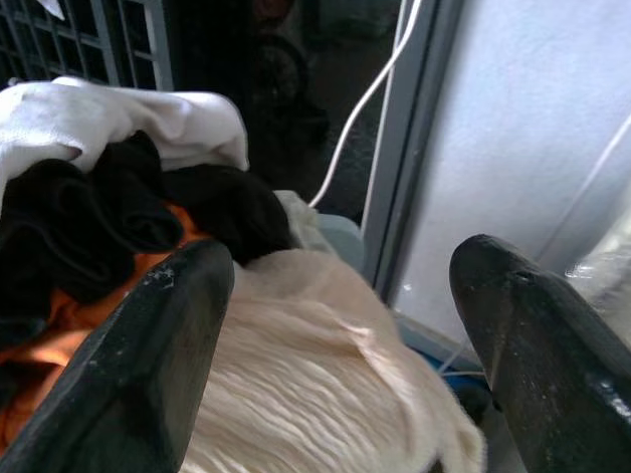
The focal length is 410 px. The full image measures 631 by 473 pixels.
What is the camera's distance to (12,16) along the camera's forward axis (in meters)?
1.036

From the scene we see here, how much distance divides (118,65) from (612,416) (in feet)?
3.588

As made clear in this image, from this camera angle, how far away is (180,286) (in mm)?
72

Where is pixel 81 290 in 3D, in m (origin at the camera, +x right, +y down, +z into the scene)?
(-0.079, 0.018, 0.138)

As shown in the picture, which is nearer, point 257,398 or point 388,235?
point 257,398

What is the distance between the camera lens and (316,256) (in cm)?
24.8

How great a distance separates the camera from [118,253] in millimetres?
142

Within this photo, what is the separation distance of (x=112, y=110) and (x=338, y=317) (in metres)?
0.129

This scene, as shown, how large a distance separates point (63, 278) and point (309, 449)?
0.328ft

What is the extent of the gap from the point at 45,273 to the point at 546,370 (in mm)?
141

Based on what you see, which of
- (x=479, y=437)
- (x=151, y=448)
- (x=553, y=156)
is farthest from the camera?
(x=553, y=156)

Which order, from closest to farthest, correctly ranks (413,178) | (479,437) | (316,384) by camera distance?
(316,384) → (479,437) → (413,178)

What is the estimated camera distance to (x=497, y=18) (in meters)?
0.583

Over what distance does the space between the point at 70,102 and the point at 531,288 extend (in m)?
0.171

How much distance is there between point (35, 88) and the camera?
0.539 ft

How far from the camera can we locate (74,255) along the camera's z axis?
0.427ft

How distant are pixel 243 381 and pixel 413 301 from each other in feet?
2.718

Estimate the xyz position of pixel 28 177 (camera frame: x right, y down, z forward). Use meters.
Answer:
(-0.087, -0.018, 0.125)

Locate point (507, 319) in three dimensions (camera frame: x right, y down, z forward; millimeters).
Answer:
(36, 16, 75)

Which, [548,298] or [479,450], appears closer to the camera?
[548,298]

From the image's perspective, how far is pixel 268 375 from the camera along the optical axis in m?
0.149

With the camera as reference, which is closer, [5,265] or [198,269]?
[198,269]

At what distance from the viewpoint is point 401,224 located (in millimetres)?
862
